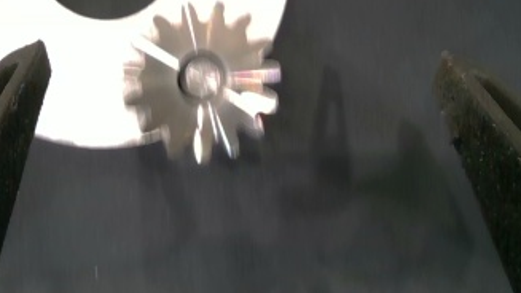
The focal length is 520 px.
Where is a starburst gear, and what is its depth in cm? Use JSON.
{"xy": [201, 96], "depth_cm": 16.4}
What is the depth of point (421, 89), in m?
0.220
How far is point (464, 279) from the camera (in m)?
0.228
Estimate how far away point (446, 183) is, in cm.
22.4
